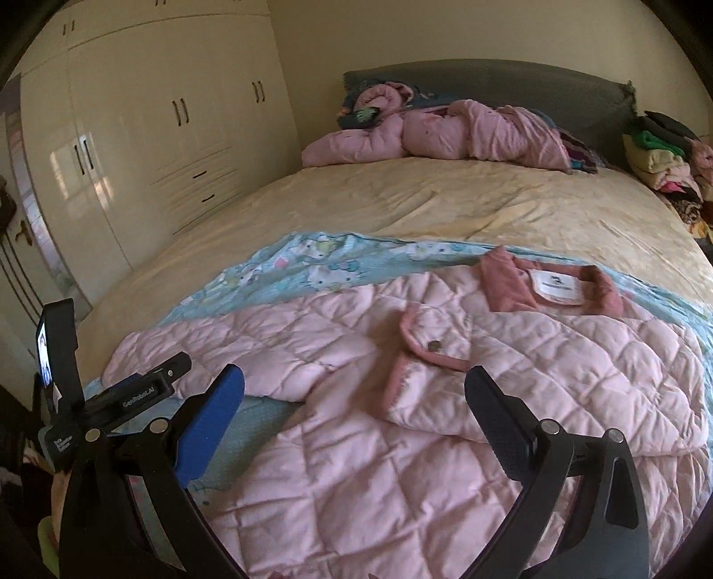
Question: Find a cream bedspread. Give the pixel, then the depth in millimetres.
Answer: (446, 205), 667mm

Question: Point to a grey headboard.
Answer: (490, 85)

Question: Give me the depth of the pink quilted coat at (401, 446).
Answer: 208mm

